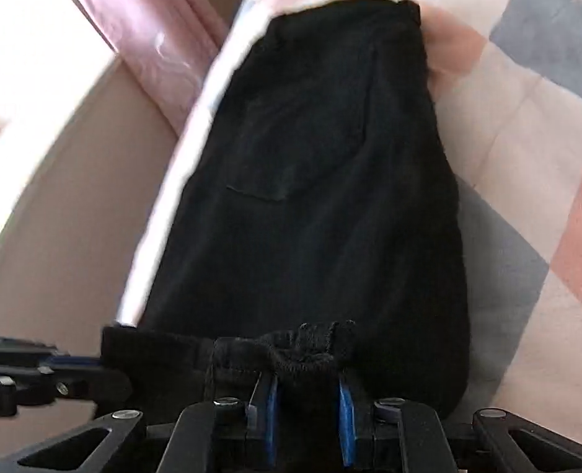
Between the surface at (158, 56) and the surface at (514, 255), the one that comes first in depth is the surface at (514, 255).
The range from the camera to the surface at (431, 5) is 387 mm.
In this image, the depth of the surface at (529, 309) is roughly 192 mm.
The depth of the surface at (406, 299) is 191 mm.
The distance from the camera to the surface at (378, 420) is 98 mm.
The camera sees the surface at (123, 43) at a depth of 1145 mm.
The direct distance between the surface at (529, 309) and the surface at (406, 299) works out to 61 mm.
